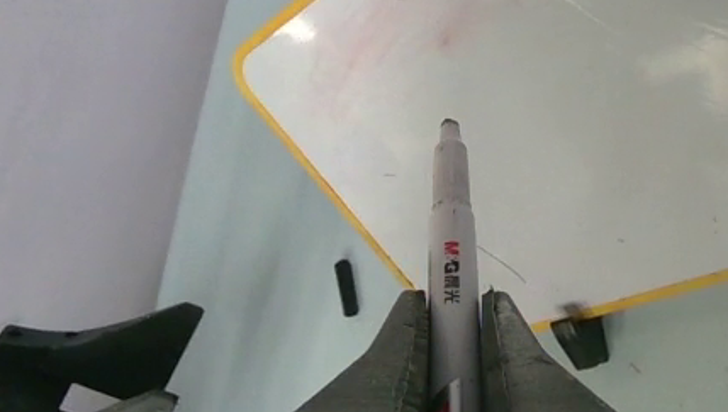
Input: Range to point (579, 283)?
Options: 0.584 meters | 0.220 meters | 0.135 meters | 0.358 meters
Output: 0.358 meters
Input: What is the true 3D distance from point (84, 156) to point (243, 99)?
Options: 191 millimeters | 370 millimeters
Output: 191 millimeters
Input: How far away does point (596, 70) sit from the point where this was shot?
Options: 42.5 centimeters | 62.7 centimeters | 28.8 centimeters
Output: 28.8 centimeters
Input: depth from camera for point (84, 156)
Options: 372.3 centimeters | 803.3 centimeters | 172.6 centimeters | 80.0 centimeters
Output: 80.0 centimeters
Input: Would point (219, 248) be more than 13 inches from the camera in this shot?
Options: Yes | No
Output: Yes
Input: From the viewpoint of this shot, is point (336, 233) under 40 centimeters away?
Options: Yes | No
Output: No
